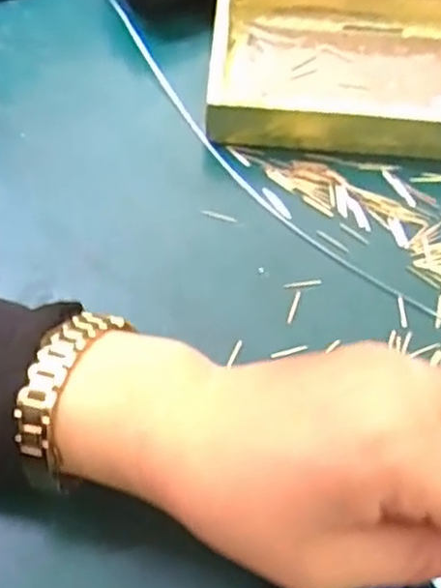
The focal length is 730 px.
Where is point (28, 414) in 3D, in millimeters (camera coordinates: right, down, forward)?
(-59, 37, 219)

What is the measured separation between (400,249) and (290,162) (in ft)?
0.219

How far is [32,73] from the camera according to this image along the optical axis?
37.8 cm

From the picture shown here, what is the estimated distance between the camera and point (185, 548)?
258mm

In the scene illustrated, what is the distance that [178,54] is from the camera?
39.5 cm

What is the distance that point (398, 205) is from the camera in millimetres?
342

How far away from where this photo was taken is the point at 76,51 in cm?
38.6

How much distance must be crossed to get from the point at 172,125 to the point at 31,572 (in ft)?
0.708

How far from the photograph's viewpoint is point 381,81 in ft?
1.242

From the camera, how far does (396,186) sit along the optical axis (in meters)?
0.348

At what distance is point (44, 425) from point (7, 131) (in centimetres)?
19.1

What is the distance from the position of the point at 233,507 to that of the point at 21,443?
7.2 cm

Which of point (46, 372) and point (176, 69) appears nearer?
point (46, 372)

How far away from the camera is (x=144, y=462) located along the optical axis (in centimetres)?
21.0

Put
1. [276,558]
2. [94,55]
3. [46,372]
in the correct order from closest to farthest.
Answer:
1. [276,558]
2. [46,372]
3. [94,55]

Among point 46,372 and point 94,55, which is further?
point 94,55

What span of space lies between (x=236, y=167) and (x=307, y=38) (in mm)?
87

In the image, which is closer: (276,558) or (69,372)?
(276,558)

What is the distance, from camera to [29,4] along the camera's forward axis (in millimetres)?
405

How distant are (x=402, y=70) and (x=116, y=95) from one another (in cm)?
14.1

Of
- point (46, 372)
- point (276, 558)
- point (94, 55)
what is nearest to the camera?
point (276, 558)

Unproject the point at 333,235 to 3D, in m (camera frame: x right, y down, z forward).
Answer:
(0.050, -0.025, 0.333)

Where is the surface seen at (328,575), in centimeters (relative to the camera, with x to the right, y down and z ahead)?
(3.0, 7.9, 19.7)
